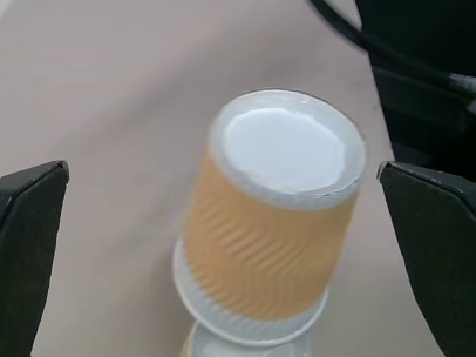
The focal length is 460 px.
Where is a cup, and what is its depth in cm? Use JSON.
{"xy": [278, 184], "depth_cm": 14.1}
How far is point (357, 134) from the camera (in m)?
0.156
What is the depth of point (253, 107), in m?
0.162
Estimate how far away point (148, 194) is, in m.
0.337
